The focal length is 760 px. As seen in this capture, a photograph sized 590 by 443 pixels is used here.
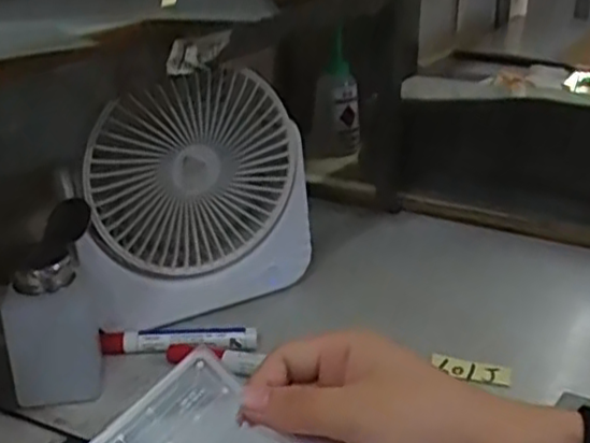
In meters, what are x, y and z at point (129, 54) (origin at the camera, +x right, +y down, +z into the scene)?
(-0.088, -0.089, 0.405)

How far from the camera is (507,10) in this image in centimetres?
165.7

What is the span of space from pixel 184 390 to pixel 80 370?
175mm

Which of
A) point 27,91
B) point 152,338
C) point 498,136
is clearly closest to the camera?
point 27,91

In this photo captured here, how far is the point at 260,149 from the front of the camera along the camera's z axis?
599mm

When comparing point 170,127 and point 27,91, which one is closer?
point 27,91

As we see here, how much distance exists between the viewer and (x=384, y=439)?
34.6 centimetres

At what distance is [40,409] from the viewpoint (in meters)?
0.512

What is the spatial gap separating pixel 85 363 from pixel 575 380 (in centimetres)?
35.9

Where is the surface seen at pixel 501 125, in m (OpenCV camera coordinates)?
(0.254, -0.118, 0.922)

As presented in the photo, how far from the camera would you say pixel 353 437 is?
351 millimetres

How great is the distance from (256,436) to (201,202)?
0.252 m

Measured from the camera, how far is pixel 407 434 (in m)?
0.343

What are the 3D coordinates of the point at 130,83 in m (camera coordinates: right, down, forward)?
(-0.089, -0.075, 0.413)

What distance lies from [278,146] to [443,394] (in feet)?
0.995

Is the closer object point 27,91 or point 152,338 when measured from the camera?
point 27,91

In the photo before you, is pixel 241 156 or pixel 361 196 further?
pixel 361 196

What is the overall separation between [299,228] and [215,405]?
0.936 feet

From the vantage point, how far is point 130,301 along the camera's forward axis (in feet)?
1.907

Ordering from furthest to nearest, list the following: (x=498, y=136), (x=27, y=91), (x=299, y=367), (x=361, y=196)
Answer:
(x=498, y=136)
(x=361, y=196)
(x=299, y=367)
(x=27, y=91)

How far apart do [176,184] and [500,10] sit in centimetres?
128.8

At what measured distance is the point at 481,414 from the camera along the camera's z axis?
1.119ft

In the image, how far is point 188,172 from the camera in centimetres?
57.1
